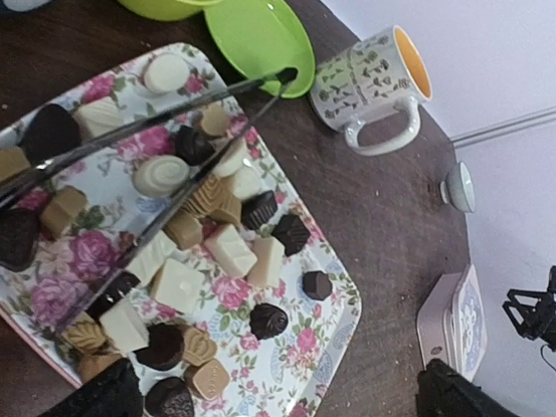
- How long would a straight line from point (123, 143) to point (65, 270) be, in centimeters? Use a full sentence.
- Point (123, 143) and point (65, 270) are 8.6 cm apart.
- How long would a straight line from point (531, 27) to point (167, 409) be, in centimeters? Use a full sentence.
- Point (531, 27) and point (167, 409) are 78.8 cm apart.
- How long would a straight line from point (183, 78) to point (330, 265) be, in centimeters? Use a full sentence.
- Point (183, 78) and point (330, 265) are 20.7 cm apart.
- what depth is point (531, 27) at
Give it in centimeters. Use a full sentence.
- Point (531, 27) lies at roughly 46.7 cm from the camera.
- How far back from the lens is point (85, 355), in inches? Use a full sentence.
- Along the camera's viewing axis, point (85, 355) is 5.5 in out.
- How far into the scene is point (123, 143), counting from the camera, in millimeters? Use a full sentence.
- Relative to the camera, point (123, 143) sits at a depth of 196 mm.
